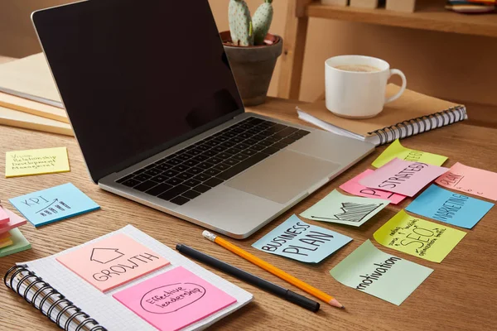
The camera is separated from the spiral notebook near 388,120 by 121.8 cm.
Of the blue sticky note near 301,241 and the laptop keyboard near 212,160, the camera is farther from the laptop keyboard.
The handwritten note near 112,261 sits 86.6 cm from the camera.
